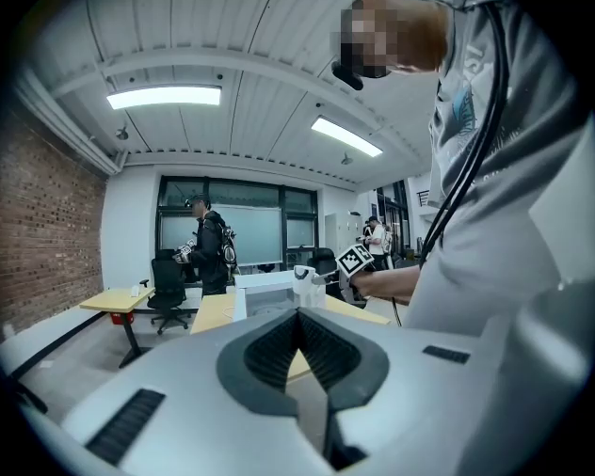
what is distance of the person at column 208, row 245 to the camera around 4.0 ft
